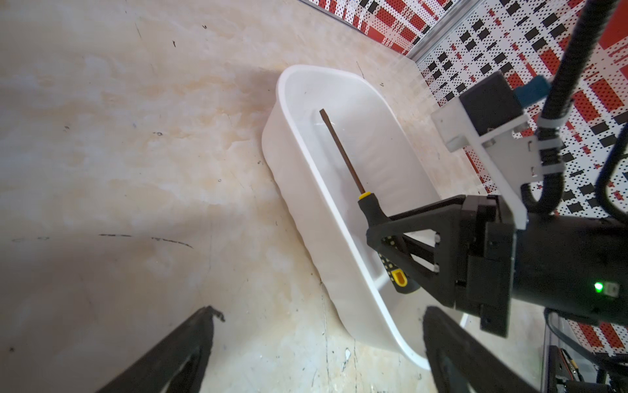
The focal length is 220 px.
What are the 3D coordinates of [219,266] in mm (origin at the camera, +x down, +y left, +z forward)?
(48, 69, 157)

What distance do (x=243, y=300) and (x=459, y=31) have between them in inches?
33.39

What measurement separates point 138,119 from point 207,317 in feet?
0.51

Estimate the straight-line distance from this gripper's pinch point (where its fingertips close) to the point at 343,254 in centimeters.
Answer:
6.0

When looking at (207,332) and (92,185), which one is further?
(92,185)

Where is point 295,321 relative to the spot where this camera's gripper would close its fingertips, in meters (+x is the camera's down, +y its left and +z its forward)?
(0.042, 0.016, 0.077)

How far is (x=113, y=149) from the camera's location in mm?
150

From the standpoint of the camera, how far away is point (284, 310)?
17.0 centimetres

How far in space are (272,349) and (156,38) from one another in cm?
27.2

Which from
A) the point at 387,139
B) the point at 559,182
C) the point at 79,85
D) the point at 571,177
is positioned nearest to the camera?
the point at 559,182

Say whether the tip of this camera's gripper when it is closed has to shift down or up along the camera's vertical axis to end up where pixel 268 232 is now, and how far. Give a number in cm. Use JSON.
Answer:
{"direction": "up", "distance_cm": 2.1}

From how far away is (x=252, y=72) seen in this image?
25.9 centimetres

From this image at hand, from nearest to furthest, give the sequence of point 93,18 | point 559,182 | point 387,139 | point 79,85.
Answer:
1. point 559,182
2. point 79,85
3. point 93,18
4. point 387,139

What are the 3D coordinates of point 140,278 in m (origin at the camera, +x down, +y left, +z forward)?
(0.047, 0.105, 0.131)

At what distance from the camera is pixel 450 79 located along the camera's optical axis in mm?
670

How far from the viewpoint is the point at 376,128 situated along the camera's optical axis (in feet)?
0.91

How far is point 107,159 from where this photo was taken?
0.15 m

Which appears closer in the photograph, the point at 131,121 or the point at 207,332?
the point at 207,332

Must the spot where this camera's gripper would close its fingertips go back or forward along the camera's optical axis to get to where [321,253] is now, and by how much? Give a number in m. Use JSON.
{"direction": "forward", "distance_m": 0.082}

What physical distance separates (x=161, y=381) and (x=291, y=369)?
0.377 feet

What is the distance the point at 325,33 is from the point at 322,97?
25.6cm

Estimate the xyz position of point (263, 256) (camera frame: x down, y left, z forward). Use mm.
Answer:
(47, 43, 178)

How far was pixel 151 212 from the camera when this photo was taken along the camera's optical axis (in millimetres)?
148

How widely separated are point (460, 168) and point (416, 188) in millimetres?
373

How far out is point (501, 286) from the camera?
0.401 ft

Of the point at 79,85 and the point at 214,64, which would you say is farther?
the point at 214,64

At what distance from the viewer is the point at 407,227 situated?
17.2 centimetres
